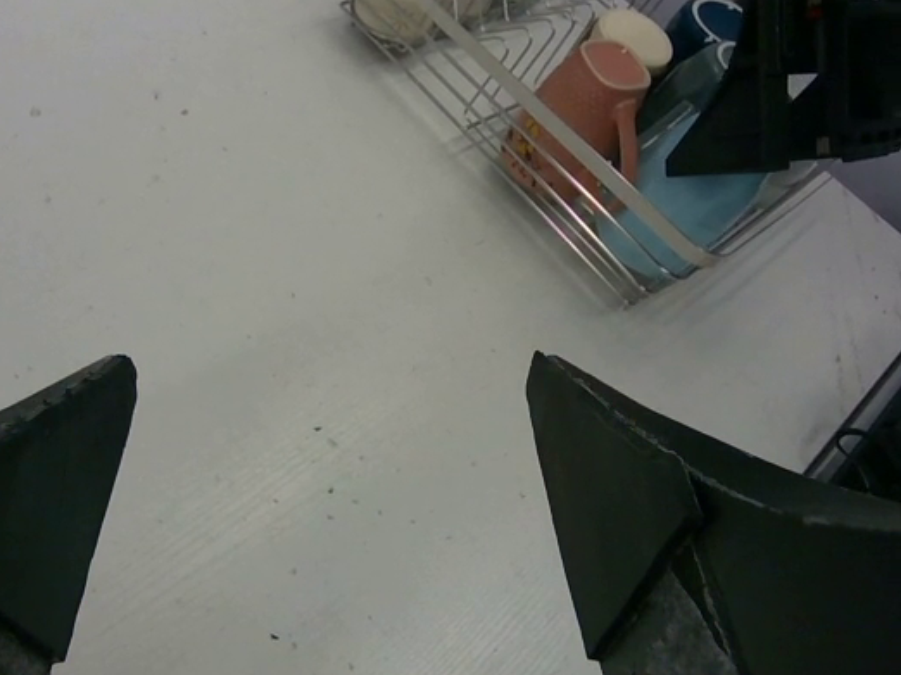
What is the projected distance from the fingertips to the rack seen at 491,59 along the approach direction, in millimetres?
361 millimetres

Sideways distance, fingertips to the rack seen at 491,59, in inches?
right 4.1 inches

